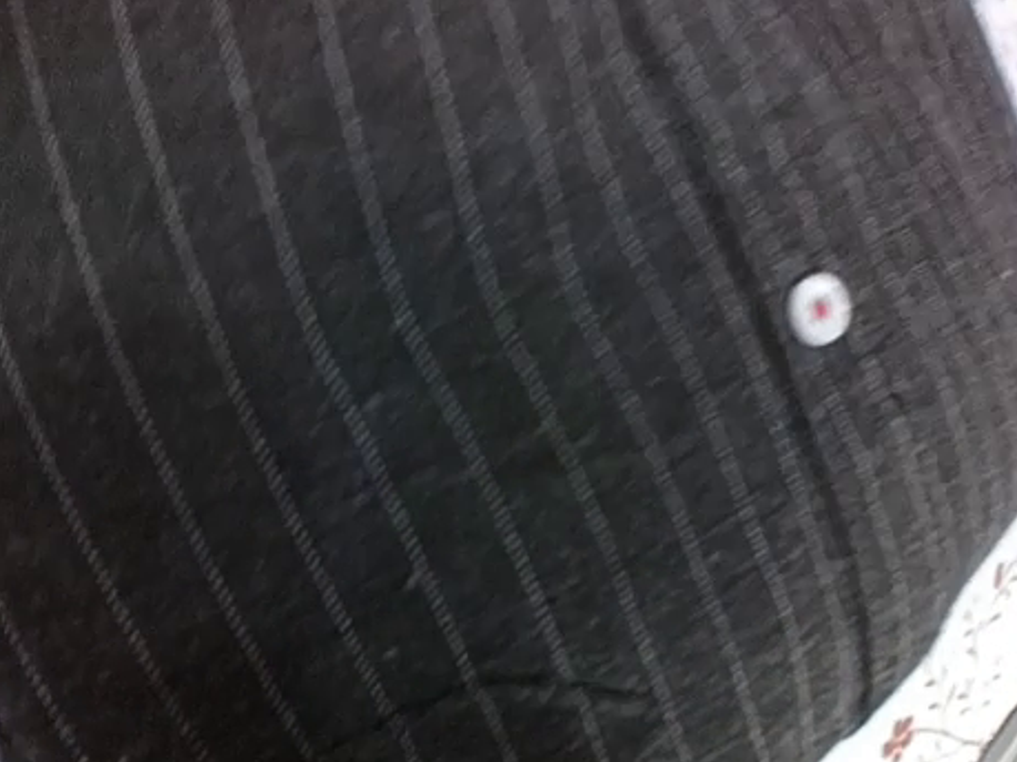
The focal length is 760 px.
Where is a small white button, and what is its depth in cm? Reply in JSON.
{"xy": [818, 306], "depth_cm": 13.1}
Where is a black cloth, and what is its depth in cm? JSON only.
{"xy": [360, 457], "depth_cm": 9.4}
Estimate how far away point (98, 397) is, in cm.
7.8
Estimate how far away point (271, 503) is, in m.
0.089
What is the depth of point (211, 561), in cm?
8.5
